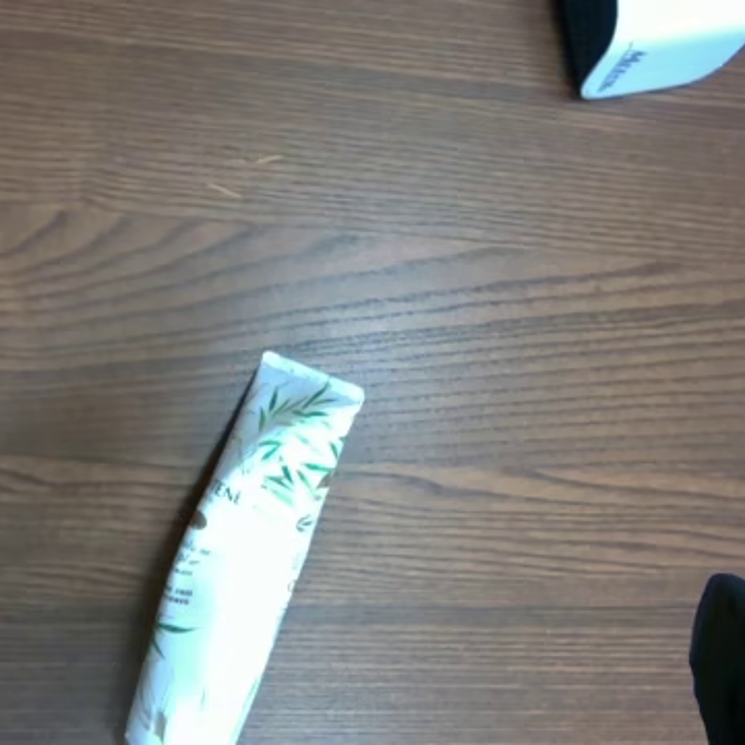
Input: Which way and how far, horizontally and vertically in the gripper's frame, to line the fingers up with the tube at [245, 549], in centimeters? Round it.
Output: Move 4 centimeters to the left and 12 centimeters down.
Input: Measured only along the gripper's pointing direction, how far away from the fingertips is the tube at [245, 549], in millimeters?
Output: Something like 159 millimeters.
